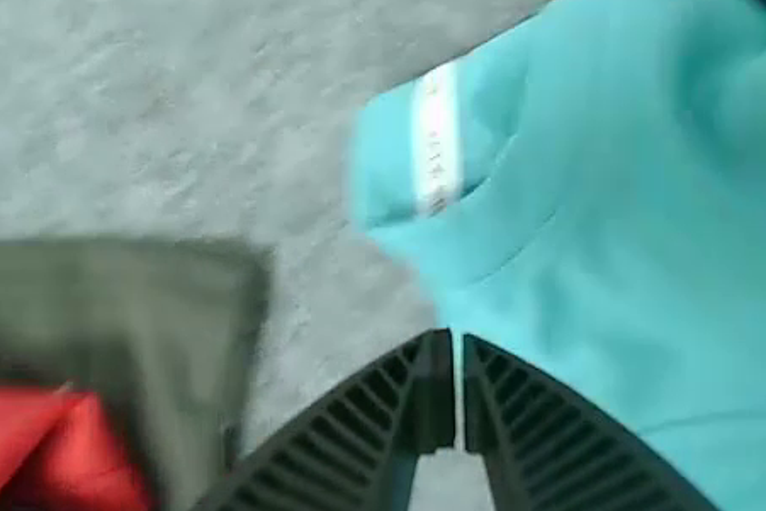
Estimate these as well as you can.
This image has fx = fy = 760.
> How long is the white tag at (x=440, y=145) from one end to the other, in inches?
It measures roughly 1.5 inches.
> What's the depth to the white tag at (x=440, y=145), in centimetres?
That's 20.3 centimetres.
